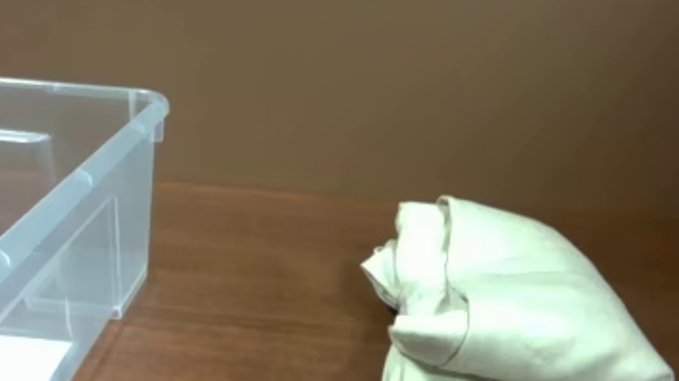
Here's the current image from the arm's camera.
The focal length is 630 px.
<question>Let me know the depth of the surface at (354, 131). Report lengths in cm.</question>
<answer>60.1 centimeters</answer>
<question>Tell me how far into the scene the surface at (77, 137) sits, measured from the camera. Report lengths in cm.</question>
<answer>44.1 centimeters</answer>
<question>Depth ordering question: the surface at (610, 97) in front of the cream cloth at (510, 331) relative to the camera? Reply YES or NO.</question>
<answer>NO</answer>
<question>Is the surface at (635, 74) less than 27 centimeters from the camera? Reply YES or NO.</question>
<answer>NO</answer>
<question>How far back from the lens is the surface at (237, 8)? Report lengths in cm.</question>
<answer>55.4 centimeters</answer>
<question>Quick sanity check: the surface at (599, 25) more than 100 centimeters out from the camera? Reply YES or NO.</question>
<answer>NO</answer>
